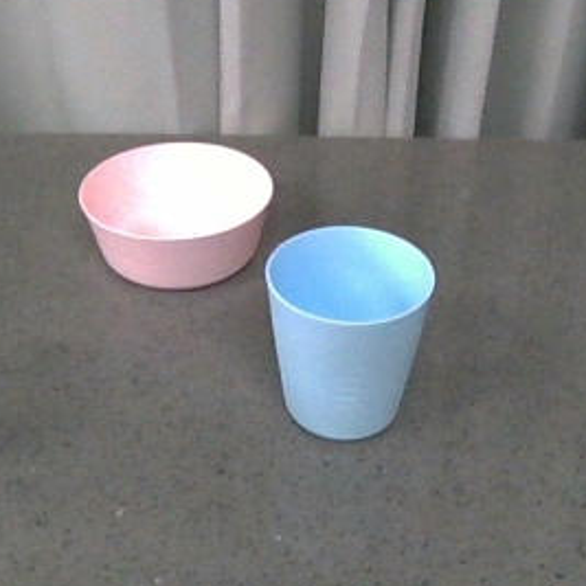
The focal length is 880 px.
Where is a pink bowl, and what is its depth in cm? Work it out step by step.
Pixel: (174, 209)
Opposite edges: (86, 216), (264, 216)
Apparent size = 264 - 86 = 178 px
Real size ≈ 11.2 cm
Depth = focal length × real size / apparent size = 880 × 11.2 / 178 = 55.4 cm
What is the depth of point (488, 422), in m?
0.433
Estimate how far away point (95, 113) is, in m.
0.718
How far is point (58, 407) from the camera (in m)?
0.445
